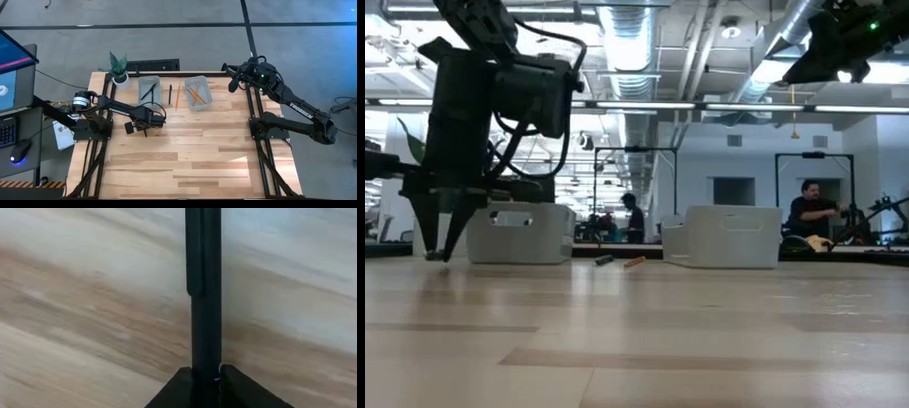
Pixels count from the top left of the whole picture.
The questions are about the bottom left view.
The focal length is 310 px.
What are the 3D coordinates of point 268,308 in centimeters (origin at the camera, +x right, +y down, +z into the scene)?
(3.2, 0.0, 11.2)

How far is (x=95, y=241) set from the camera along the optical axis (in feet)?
0.384

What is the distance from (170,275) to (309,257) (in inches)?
1.92

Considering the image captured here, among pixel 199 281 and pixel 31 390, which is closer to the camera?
pixel 199 281

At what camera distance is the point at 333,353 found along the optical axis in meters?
0.112

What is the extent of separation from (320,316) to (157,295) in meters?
0.058

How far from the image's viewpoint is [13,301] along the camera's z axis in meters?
0.124

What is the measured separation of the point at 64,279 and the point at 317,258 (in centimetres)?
9.2

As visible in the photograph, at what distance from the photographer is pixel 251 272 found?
112 millimetres

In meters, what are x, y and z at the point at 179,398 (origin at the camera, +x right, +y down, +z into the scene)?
(0.000, 0.023, 0.078)

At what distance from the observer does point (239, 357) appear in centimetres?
11.6

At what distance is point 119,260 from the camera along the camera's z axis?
11.7 centimetres

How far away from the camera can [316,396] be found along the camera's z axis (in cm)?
11.4

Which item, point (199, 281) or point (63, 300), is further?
point (63, 300)

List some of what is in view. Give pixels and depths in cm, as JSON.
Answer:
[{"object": "black pen", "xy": [201, 266], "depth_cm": 9.9}]

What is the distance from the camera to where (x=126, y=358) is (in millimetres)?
121

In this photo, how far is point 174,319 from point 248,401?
4.9 centimetres
